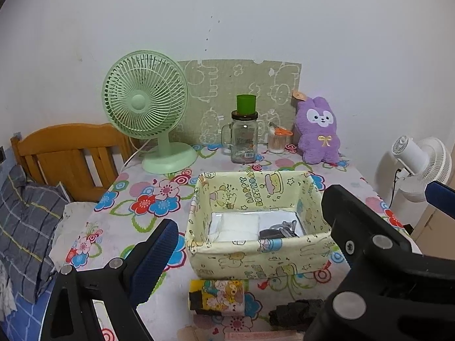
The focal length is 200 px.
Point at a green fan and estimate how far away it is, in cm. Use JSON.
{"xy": [144, 89], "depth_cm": 35.4}
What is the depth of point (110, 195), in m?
0.402
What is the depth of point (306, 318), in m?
0.182
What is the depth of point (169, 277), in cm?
25.6
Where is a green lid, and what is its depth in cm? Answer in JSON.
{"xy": [245, 101], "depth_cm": 49.8}
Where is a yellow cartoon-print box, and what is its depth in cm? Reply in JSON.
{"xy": [287, 190], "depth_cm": 36.6}
